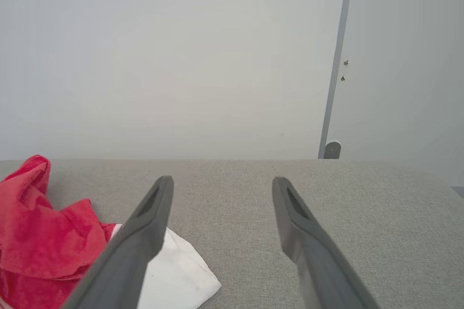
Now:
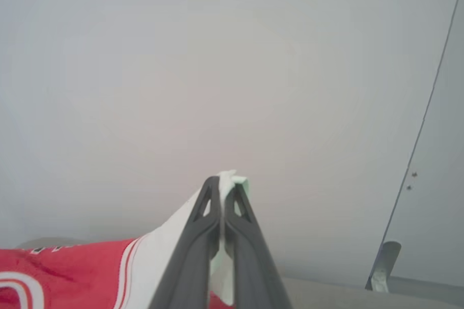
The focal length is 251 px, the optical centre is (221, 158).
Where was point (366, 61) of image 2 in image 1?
out of view
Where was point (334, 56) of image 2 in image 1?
out of view
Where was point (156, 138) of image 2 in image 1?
[76, 19]
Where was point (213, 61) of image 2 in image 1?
out of view
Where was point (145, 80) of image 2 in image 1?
out of view
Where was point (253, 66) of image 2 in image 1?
out of view
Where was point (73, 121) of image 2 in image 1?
out of view
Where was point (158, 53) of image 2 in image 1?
out of view
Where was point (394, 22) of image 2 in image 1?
out of view
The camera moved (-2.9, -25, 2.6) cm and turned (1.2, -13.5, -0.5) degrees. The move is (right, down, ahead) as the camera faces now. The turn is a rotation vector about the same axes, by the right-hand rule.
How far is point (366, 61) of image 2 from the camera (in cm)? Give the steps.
Same point in image 1: out of view, so can't triangulate
Estimated depth ≈ 38.3 cm
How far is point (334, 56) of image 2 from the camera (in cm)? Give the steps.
Same point in image 1: out of view, so can't triangulate
Estimated depth ≈ 39.3 cm
